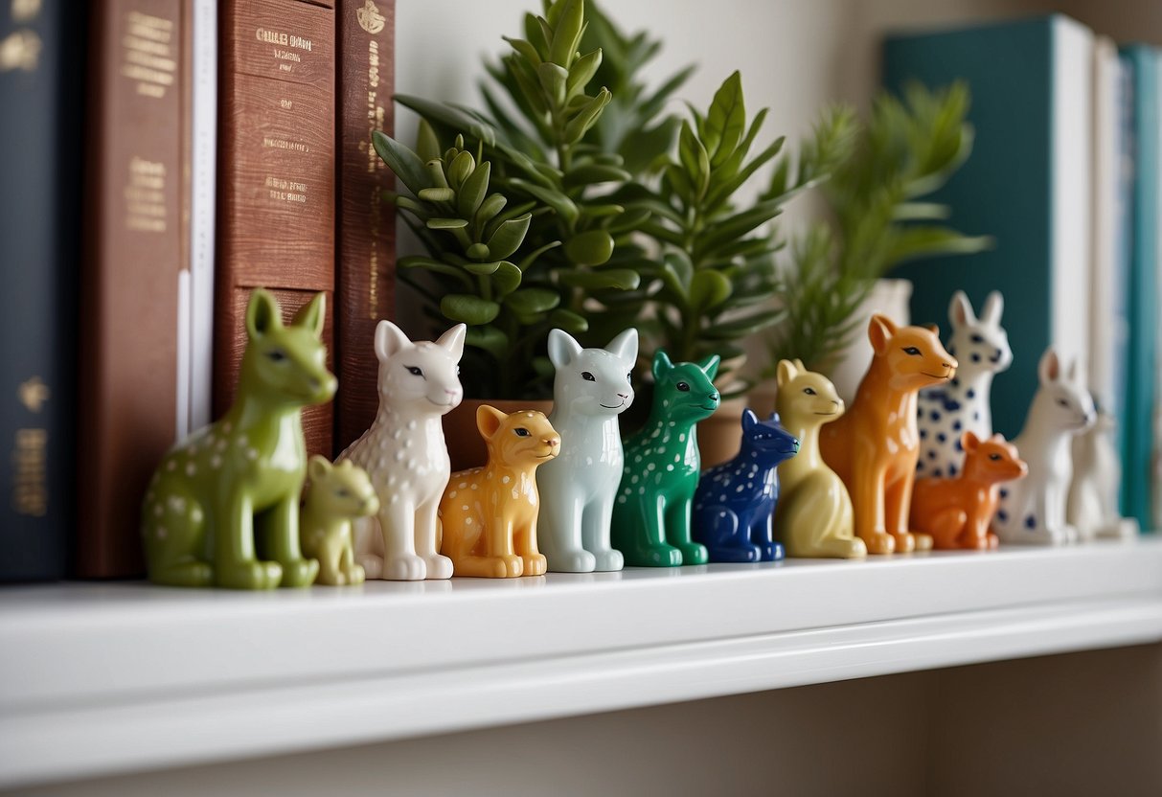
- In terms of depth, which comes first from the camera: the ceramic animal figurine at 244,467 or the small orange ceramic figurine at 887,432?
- The ceramic animal figurine
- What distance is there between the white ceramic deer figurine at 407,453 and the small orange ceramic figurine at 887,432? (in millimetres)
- 215 mm
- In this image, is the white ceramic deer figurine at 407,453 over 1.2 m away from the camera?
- No
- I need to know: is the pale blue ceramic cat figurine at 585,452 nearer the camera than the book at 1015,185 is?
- Yes
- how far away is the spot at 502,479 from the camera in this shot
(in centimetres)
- 63.1 cm
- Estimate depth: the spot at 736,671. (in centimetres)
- 62.2 cm
